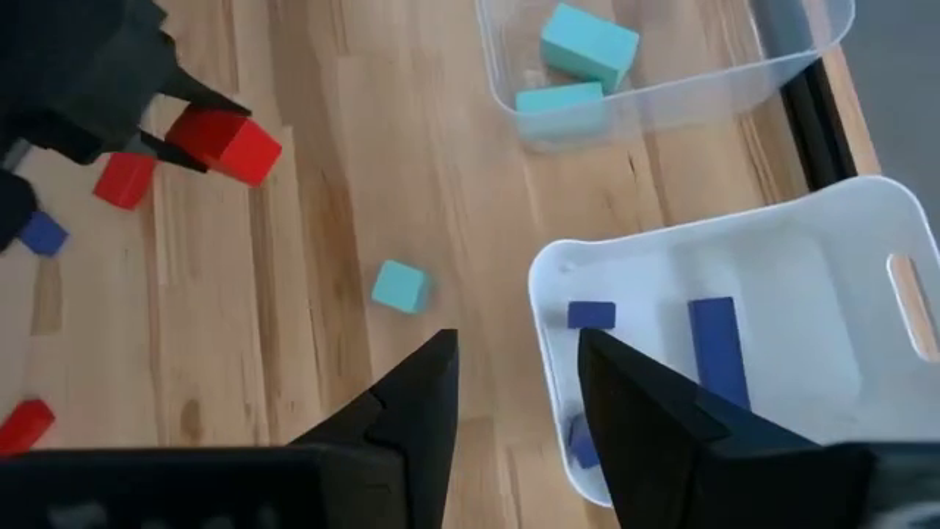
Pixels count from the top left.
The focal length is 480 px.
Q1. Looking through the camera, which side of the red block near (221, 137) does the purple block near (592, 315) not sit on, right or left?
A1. left

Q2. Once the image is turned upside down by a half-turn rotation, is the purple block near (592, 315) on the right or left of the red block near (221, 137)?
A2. left

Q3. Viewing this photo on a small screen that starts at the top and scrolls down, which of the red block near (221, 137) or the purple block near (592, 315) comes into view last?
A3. the purple block

